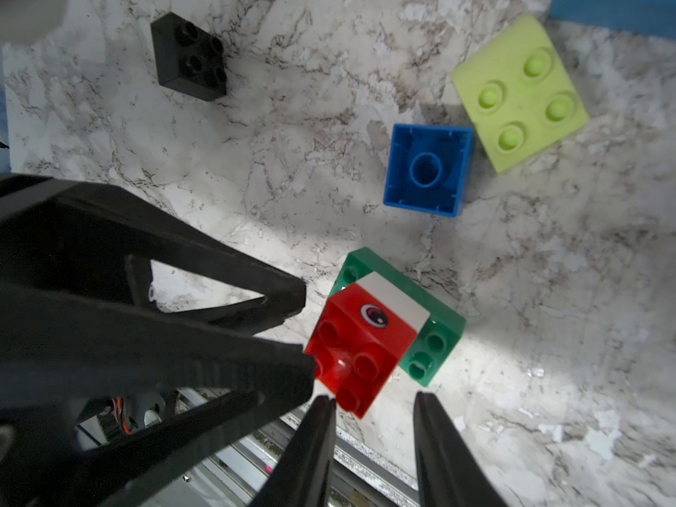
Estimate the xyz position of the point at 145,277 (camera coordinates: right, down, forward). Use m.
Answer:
(-0.061, 0.007, 0.099)

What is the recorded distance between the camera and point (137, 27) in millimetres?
232

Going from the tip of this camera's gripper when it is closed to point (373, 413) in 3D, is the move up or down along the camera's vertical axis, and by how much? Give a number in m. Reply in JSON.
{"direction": "down", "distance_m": 0.040}

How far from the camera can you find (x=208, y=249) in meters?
0.092

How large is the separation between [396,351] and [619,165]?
10.7 cm

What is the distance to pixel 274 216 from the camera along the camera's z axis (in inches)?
7.43

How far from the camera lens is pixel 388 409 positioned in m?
0.165

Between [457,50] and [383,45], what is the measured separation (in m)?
0.036

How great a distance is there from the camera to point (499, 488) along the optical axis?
0.450ft

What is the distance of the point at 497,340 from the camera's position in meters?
0.128

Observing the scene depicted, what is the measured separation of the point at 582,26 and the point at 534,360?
5.02 inches

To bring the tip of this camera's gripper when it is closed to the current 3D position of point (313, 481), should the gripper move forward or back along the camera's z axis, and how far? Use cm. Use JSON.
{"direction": "back", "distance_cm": 2.7}

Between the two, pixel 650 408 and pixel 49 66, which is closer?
pixel 650 408

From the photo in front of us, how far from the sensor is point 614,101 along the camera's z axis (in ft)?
0.312

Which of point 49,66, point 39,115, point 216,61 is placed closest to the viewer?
point 216,61

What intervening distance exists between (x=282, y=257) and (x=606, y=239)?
16.7 cm

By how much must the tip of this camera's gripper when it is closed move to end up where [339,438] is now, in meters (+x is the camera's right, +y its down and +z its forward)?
(-0.009, 0.079, 0.119)

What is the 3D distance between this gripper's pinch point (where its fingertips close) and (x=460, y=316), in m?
0.066

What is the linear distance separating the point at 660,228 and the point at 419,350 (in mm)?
100

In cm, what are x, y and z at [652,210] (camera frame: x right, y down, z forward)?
(11.7, -1.5, 9.3)

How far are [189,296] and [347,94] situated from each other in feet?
0.639

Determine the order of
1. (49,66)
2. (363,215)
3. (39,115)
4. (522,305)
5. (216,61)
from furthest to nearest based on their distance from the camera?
1. (39,115)
2. (49,66)
3. (216,61)
4. (363,215)
5. (522,305)

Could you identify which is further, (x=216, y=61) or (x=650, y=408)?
(x=216, y=61)

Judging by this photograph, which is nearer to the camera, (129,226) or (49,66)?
(129,226)

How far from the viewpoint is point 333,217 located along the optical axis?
16.6 cm

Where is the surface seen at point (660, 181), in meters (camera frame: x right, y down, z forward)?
(0.117, -0.025, 0.091)

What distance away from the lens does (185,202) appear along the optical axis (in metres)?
0.233
